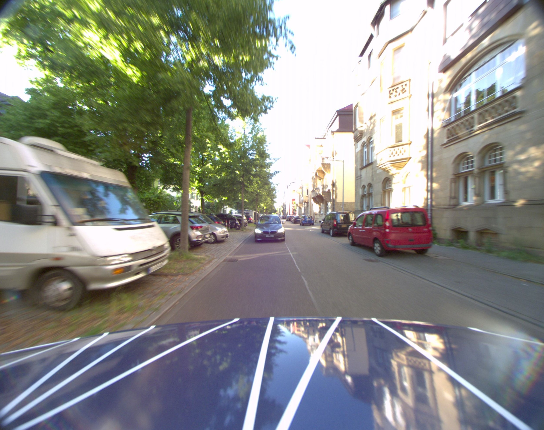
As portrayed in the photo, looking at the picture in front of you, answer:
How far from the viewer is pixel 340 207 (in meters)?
24.6

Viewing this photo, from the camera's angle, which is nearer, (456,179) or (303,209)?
(456,179)

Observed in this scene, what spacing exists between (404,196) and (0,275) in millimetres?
14590

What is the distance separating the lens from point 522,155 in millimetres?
6092

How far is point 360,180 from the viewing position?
16944 millimetres

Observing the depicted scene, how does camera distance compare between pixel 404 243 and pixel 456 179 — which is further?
pixel 456 179

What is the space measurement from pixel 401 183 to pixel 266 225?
327 inches

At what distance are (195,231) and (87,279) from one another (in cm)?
512

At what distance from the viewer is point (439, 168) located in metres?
9.17

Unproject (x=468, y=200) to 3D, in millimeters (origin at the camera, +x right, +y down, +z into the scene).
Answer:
(8226, -590, 8295)

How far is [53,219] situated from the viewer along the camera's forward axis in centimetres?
289

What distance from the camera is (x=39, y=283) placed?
312 centimetres

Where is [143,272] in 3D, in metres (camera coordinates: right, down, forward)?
(-2.28, 1.01, 3.51)

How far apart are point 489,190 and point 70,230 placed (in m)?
12.1

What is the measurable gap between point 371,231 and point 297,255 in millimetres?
3105

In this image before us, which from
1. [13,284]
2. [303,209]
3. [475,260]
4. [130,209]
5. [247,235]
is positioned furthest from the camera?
[303,209]

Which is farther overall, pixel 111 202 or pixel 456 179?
pixel 456 179

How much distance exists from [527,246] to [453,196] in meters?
3.15

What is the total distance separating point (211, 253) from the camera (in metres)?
8.53

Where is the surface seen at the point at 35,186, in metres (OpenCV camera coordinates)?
(-3.43, -0.40, 2.89)

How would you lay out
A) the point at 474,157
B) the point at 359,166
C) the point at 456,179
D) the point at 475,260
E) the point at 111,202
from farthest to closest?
the point at 359,166, the point at 456,179, the point at 474,157, the point at 475,260, the point at 111,202

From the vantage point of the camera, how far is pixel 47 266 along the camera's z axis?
2.79 m

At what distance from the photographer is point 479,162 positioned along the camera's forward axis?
24.4 feet
